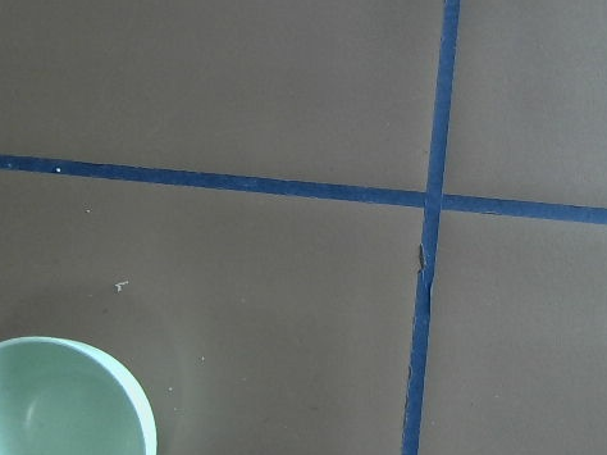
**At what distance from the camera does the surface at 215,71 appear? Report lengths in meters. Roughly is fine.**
Around 0.40 m.

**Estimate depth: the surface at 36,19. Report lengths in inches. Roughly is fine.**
Around 16 in.

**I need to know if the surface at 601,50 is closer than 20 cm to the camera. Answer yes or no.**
No.

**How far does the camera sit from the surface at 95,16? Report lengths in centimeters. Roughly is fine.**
Around 41 cm.

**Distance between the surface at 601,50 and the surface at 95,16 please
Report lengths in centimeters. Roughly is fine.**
Around 34 cm.

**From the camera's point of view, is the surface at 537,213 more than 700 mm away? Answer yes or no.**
No.

